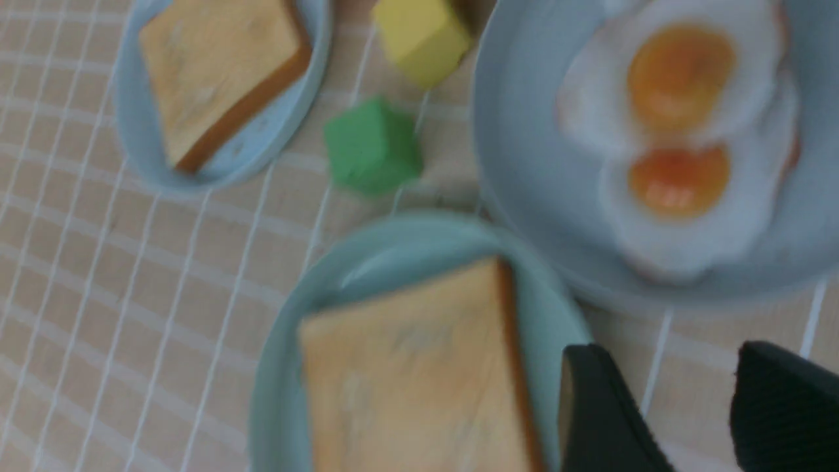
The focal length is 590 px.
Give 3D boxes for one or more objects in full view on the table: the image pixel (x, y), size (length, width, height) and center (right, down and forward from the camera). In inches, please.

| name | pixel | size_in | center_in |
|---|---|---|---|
| green block | [373, 148] | [1.5, 1.5, 1.4] | [-0.8, -1.7, 12.2] |

